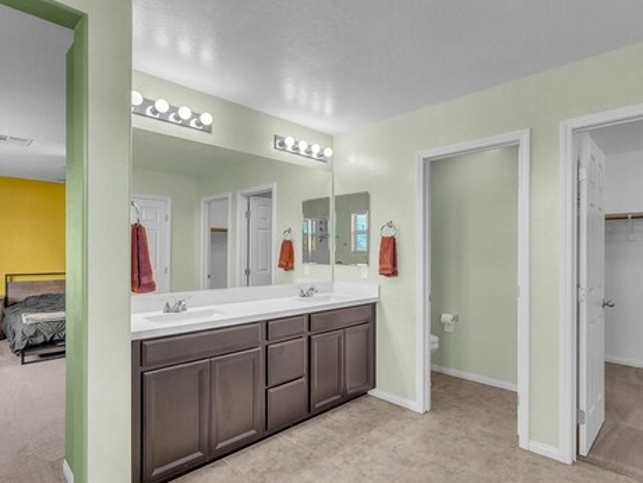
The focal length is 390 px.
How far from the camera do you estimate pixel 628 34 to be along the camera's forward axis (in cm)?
205

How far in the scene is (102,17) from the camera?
1.77 m

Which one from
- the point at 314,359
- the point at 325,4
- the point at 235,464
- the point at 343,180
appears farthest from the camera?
the point at 343,180

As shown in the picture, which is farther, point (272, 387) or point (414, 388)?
point (414, 388)

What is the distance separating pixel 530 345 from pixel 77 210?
272 cm

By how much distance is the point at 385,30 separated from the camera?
6.78ft

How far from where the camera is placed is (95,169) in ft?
5.64

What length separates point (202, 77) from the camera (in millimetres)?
2583

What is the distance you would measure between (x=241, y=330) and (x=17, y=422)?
204 centimetres

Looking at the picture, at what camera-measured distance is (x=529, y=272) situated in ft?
8.15

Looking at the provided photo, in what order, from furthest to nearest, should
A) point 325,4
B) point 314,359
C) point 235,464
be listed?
point 314,359 → point 235,464 → point 325,4

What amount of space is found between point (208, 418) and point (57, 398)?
210 cm

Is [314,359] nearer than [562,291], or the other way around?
[562,291]

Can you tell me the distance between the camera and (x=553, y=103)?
2436 millimetres

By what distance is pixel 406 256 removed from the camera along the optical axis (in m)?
3.20

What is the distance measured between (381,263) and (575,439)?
5.87 ft

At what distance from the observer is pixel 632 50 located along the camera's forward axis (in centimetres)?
214

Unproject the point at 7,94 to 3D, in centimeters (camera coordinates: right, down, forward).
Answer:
(-228, -106, 294)

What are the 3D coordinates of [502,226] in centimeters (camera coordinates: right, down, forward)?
(174, -13, 365)

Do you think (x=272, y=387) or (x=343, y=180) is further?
(x=343, y=180)

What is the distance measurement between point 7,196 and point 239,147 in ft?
16.2

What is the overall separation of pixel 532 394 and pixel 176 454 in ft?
7.28

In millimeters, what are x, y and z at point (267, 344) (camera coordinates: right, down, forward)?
(-364, 697, 2586)
